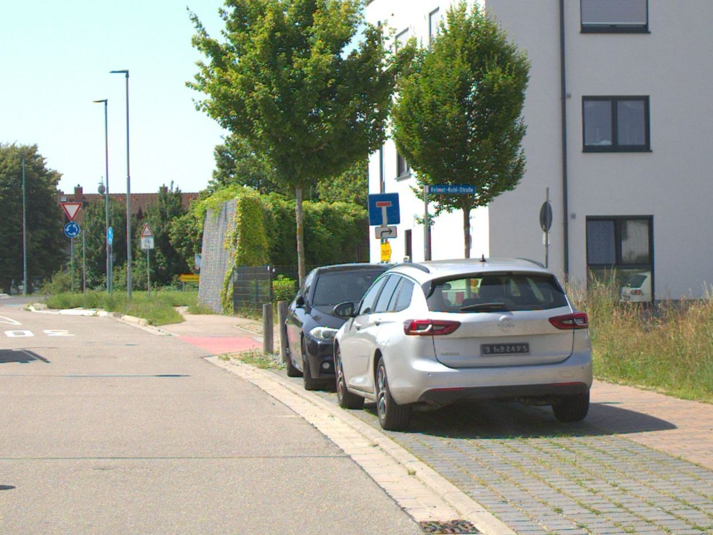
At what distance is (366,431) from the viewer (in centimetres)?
1825

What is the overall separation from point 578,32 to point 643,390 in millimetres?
26862

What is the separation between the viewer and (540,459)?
1498 cm

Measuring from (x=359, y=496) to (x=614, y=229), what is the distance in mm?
35200

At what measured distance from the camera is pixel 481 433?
17.3m

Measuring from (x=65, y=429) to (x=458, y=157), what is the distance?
2037 cm

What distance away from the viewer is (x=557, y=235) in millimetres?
47358

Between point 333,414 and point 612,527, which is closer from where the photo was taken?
point 612,527

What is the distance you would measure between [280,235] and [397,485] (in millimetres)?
48935

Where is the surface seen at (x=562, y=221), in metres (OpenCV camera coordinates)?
(4.90, -1.08, 47.35)

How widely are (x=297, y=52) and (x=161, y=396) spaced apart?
885 centimetres

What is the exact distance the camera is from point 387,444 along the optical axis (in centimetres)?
1680

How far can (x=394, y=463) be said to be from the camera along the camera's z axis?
50.2 feet

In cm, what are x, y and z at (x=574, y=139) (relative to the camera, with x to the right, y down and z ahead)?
(519, -302, 4745)

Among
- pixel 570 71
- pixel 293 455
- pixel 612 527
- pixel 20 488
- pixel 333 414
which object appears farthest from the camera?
pixel 570 71

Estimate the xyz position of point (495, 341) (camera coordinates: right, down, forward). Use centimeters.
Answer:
(117, 61, 1670)

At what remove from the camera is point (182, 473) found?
47.7 feet

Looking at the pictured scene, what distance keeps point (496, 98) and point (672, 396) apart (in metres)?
17.6

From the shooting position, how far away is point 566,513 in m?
12.0

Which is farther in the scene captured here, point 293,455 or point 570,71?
point 570,71

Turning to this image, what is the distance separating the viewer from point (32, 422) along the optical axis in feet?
62.3

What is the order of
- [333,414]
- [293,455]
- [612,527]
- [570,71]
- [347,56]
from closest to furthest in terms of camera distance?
[612,527], [293,455], [333,414], [347,56], [570,71]

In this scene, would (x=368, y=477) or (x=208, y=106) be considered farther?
(x=208, y=106)
